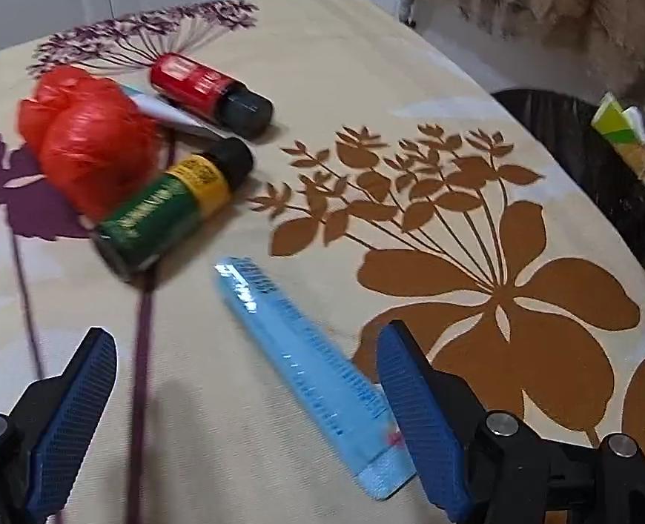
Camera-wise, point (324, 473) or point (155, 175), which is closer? point (324, 473)
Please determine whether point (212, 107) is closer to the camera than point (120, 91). nope
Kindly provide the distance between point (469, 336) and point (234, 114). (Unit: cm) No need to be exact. 14 centimeters
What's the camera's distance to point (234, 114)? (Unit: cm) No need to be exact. 20 centimeters
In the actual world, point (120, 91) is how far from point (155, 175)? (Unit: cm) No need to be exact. 4 centimeters
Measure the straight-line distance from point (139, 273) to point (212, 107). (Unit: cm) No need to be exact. 9 centimeters
